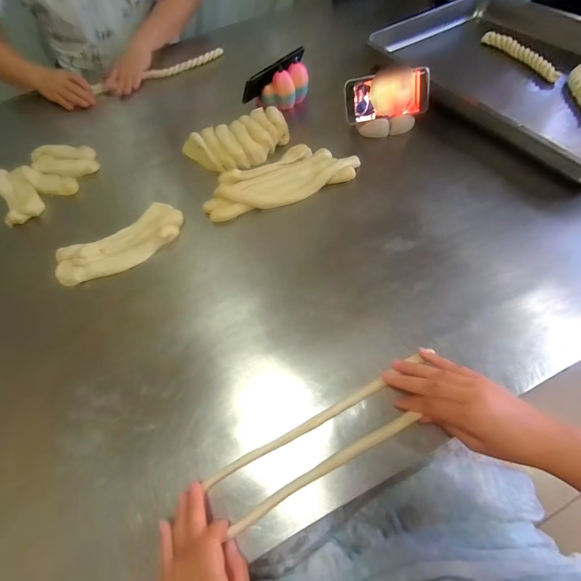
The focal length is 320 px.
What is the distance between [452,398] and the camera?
0.336m

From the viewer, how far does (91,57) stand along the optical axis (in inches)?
36.03

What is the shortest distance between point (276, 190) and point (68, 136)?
2.211ft

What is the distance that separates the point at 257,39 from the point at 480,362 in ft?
4.859

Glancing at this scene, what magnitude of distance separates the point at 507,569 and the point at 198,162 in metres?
0.758

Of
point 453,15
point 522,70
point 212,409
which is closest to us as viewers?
point 212,409

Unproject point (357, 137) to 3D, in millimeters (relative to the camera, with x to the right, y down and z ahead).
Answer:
(138, -316, 665)

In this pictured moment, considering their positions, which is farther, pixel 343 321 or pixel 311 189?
pixel 311 189

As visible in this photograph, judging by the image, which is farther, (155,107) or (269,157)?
(155,107)

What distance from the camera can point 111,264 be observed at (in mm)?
506

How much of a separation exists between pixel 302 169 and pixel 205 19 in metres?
1.195

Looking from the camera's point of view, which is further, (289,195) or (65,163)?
(65,163)

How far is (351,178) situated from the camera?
57.0 centimetres

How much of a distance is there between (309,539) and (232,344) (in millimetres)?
274

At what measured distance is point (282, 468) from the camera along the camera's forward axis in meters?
0.373

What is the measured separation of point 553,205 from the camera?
1.716 feet

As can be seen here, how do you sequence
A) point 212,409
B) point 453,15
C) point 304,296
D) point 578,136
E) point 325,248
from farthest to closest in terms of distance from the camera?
1. point 453,15
2. point 578,136
3. point 325,248
4. point 304,296
5. point 212,409

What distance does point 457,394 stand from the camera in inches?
13.19

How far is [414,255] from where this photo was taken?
487 mm

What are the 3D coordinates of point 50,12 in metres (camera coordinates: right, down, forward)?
(-0.644, -0.746, 0.847)

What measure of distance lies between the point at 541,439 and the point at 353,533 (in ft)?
0.900

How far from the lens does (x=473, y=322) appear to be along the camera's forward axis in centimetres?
43.6

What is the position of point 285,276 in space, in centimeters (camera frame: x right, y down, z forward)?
(-0.7, -2.1, 48.4)
